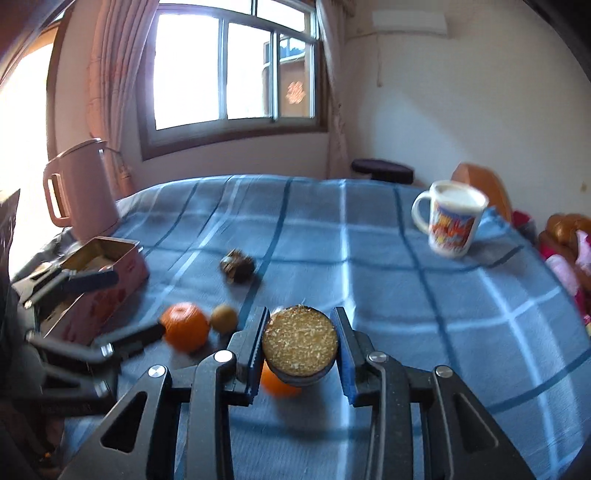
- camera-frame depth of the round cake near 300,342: 9.1 centimeters
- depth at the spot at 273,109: 160.8 centimeters
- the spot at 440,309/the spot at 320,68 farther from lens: The spot at 320,68
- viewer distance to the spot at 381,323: 20.3 centimeters
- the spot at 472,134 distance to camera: 145.5 centimeters
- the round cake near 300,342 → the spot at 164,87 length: 152.4 centimeters
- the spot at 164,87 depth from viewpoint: 89.0 centimeters
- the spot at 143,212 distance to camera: 42.9 centimeters
